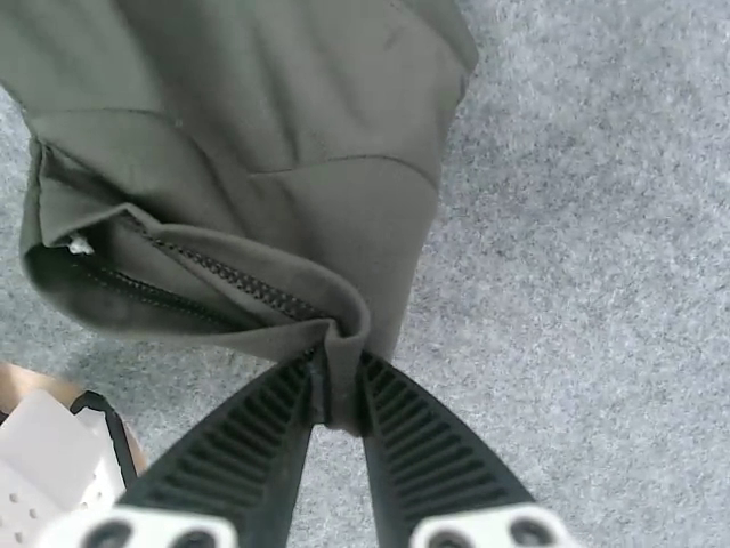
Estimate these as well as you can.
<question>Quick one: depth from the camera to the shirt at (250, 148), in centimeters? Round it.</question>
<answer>Close to 20 cm.</answer>
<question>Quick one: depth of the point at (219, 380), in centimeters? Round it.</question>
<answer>Close to 26 cm.</answer>
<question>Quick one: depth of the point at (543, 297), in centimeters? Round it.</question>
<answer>Close to 28 cm.</answer>
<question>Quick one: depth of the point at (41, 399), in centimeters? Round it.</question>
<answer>Close to 23 cm.</answer>
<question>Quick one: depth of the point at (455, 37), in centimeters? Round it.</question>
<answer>Close to 21 cm.</answer>
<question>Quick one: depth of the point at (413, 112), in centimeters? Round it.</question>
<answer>Close to 21 cm.</answer>
